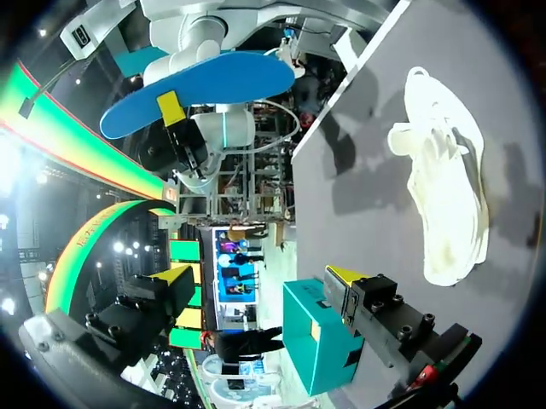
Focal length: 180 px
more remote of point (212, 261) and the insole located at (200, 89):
point (212, 261)
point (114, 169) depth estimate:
3.53 meters
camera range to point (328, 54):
0.85 meters
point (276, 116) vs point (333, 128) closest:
point (333, 128)
